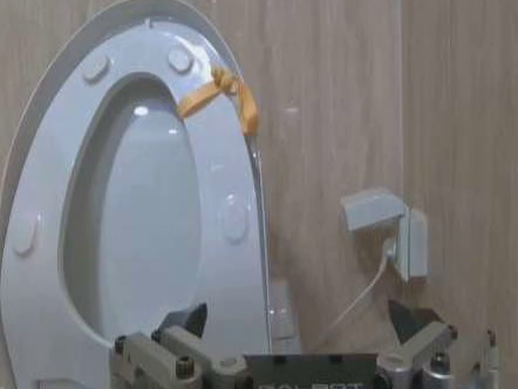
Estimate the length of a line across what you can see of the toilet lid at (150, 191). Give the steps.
Physical span: about 35.2 cm
Edges: (1, 210), (258, 178)
Apparent span = sqrt((258 - 1)^2 + (210 - 178)^2) = 259 px
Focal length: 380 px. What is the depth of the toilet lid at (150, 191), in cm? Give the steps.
Distance = focal length * physical span / apparent span = 380 * 35.2 / 259 = 51.6 cm
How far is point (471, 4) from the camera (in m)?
0.496
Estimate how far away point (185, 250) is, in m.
0.550
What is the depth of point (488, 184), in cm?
46.1
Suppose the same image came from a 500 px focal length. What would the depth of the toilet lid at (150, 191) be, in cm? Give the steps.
Distance = focal length * physical span / apparent span = 500 * 35.2 / 259 = 68.0 cm
